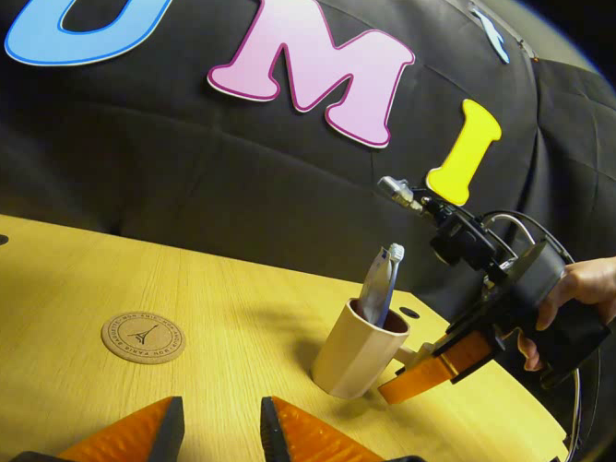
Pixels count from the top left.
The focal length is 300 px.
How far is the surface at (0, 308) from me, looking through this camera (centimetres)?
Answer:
~16.7 centimetres
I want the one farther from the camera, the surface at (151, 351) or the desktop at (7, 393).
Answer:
the surface at (151, 351)
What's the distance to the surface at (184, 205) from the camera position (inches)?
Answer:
~19.4 inches
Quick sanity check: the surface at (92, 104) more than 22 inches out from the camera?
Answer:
no
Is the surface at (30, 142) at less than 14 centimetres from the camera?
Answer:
no
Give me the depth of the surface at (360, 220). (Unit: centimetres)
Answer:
~62.7 centimetres
